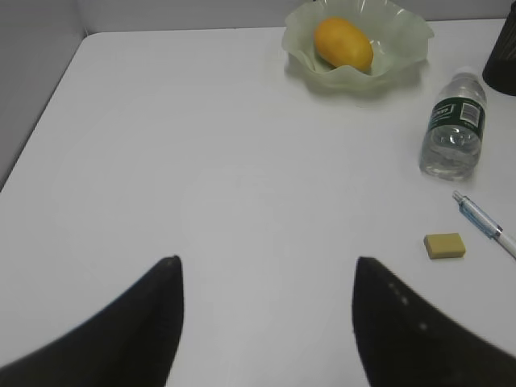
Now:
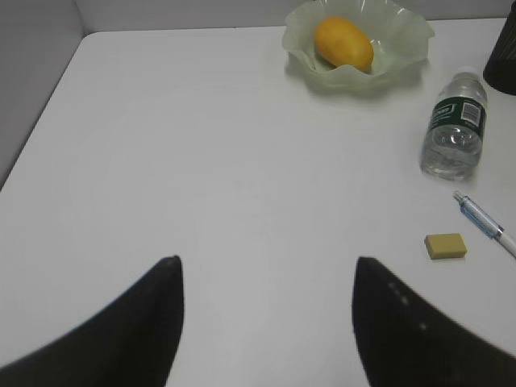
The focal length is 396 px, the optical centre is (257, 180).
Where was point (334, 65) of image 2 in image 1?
[334, 66]
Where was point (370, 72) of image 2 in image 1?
[369, 72]
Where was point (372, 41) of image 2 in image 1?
[371, 42]
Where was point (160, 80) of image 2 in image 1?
[161, 80]
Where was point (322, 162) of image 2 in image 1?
[321, 162]
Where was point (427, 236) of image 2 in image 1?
[426, 236]
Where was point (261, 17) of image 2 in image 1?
[261, 17]
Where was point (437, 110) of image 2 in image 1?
[436, 111]
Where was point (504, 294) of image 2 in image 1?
[503, 294]
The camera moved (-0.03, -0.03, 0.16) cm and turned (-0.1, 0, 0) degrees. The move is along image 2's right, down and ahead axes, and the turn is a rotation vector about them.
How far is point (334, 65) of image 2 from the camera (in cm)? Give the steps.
Match in image 1: (334, 66)
Lens distortion: small
With the camera's turn undone = (334, 66) rotated by (0.1, 0, 0) degrees = (334, 65)
Disparity in x = 334 - 334 = 0 px, too small to triangulate
Estimated depth ≈ 58.0 cm
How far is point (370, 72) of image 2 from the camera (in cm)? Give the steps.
Match in image 1: (369, 72)
Lens distortion: small
With the camera's turn undone = (369, 72) rotated by (0.1, 0, 0) degrees = (369, 71)
Disparity in x = 369 - 370 = -1 px, too small to triangulate
Estimated depth ≈ 58.4 cm
